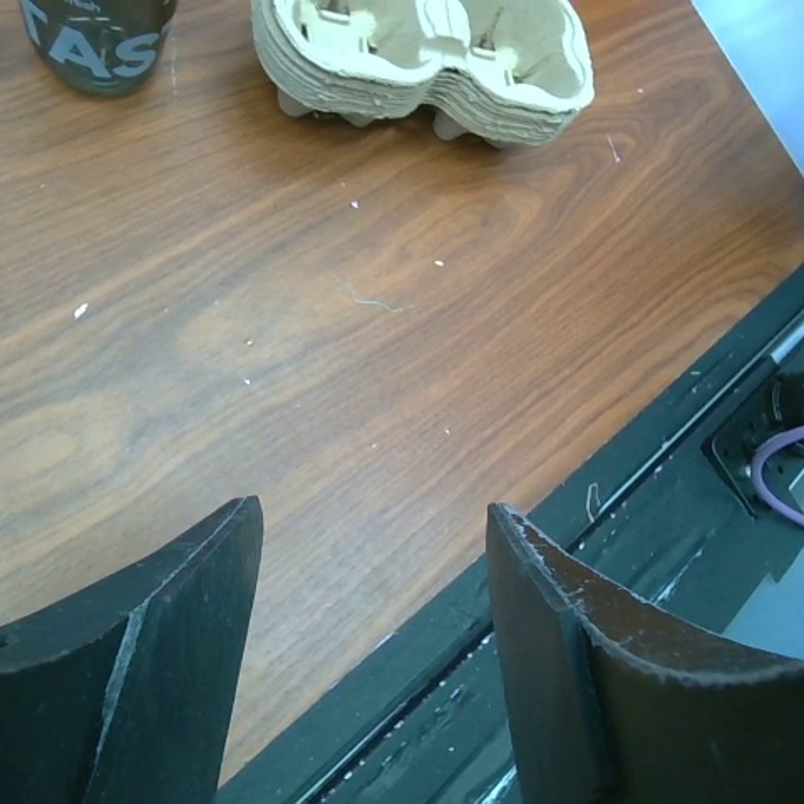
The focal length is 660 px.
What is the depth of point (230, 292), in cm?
35.9
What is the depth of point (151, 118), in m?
0.366
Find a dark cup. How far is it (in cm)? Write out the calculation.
Position in the image: (101, 46)
Opposite edges: (36, 47), (161, 47)
Size in the image = 161 - 36 = 125 px
True size ≈ 6.1 cm
Distance = focal length * true size / size in the image = 660 * 6.1 / 125 = 32.2 cm
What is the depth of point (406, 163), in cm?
43.4
